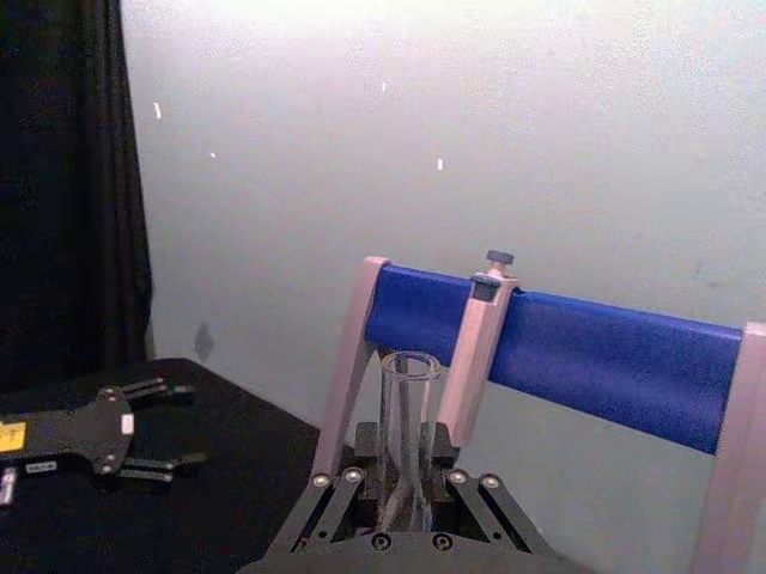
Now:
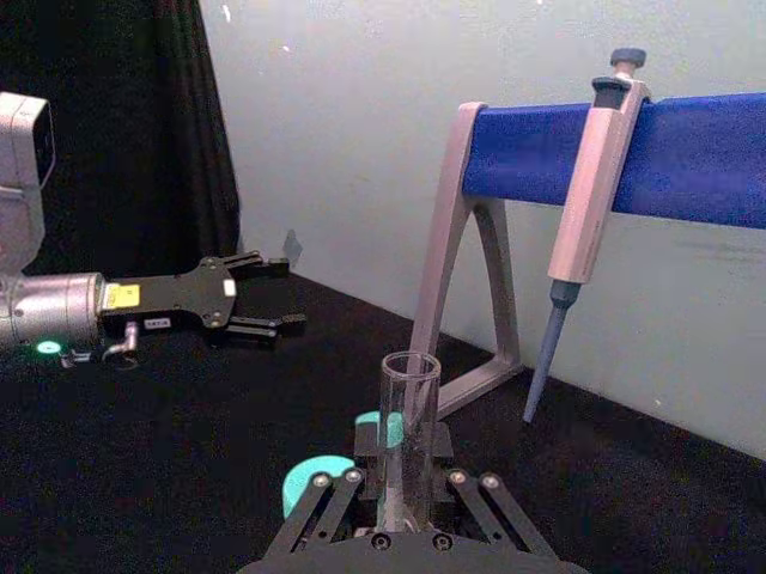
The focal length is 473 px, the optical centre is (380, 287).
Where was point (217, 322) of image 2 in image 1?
[109, 466]
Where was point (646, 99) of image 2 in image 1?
[517, 290]
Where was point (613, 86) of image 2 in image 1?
[486, 284]
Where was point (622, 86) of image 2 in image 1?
[494, 284]
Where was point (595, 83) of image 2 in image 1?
[473, 279]
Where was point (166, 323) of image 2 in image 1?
[52, 466]
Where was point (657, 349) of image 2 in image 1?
[537, 481]
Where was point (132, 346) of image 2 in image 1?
[8, 498]
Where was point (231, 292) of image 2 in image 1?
[128, 429]
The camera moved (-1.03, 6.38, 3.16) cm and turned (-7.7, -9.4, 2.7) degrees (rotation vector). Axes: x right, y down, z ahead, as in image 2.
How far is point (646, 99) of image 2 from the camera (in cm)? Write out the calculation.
Match in image 1: (517, 290)
Lens distortion: small
Without the rotation = (517, 290) rotated by (7.7, 9.4, -2.7) degrees = (606, 215)
Parallax in y = 215 - 99 = 116 px
Pixels from centre = 215 - 287 = -72 px
Depth = (focal length · move down - pixels from centre · move ahead) / parallax = (473 · 6.38 - (-72) · 3.16) / 116 = (3017.74 - (-227.52)) / 116 = 3245.26 / 116 = 28.0 cm
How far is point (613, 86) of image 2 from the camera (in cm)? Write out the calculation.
Match in image 1: (486, 284)
Lens distortion: small
Without the rotation = (486, 284) rotated by (7.7, 9.4, -2.7) degrees = (571, 211)
Parallax in y = 211 - 86 = 125 px
Pixels from centre = 211 - 287 = -76 px
Depth = (focal length · move down - pixels from centre · move ahead) / parallax = (473 · 6.38 - (-76) · 3.16) / 125 = (3017.74 - (-240.16)) / 125 = 3257.9 / 125 = 26.1 cm
